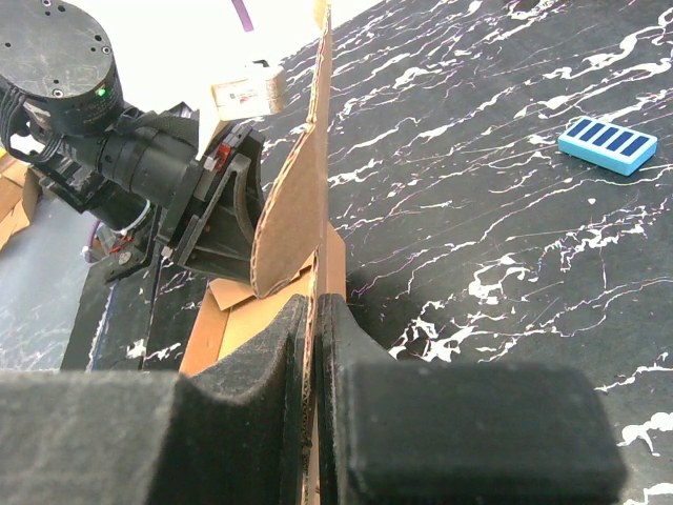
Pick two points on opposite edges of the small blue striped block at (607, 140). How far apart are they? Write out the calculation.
Real size ≈ 3.4 cm
Endpoints: (600, 166), (613, 124)
Size in pixels = √((613 − 600)² + (166 − 124)²) = 44 px
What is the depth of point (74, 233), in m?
0.665
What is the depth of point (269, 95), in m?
0.260
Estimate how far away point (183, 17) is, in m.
0.668
